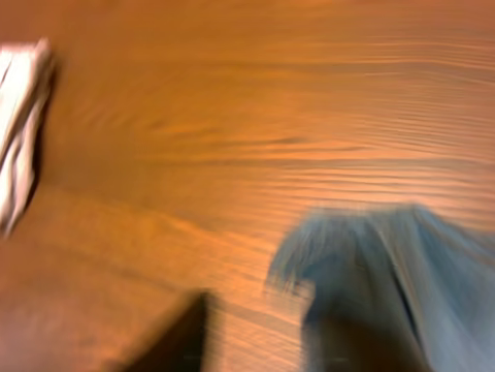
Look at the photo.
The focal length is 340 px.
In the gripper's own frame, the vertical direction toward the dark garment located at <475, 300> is down.
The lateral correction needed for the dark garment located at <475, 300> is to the right.
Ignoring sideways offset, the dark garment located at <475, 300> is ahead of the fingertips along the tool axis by 5.9in.
